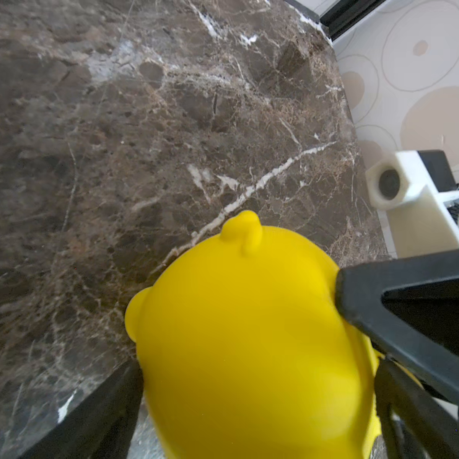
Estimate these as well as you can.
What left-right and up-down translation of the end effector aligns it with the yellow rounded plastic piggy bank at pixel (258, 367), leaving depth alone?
right: 0.1 cm, up: 1.6 cm

